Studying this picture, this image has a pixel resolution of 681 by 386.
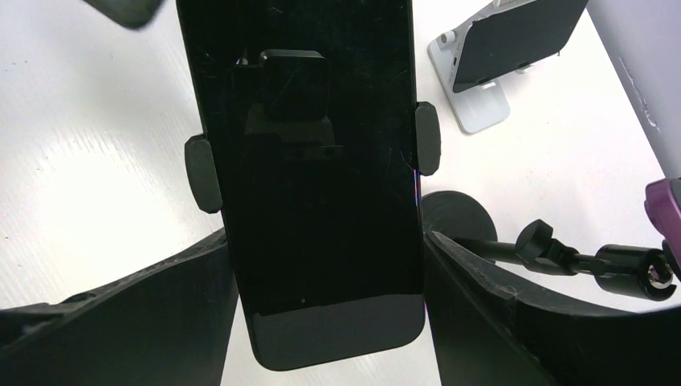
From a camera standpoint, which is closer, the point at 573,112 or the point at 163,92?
the point at 163,92

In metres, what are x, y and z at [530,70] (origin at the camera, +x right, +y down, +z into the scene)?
(0.222, -0.139, 0.395)

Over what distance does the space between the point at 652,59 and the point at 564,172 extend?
0.584 feet

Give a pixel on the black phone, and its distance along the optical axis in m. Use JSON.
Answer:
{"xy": [305, 161], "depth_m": 0.115}

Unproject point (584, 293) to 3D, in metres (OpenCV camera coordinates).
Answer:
(0.294, 0.121, 0.408)

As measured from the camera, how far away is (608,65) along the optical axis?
0.439m

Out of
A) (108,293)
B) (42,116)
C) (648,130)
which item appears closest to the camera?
(108,293)

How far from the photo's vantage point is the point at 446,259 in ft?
0.372

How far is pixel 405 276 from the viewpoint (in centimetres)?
13.2

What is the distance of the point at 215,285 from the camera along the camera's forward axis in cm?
11.1

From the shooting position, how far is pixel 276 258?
0.121 meters

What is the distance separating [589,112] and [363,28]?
0.447 metres

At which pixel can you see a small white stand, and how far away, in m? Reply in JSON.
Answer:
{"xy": [482, 105], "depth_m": 0.382}

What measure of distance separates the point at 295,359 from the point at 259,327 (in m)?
0.021

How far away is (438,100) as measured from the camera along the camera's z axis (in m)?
0.375

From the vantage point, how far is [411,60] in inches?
4.37

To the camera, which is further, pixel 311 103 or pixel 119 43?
pixel 119 43

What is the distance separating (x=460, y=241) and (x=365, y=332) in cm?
23.1

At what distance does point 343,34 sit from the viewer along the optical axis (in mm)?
105
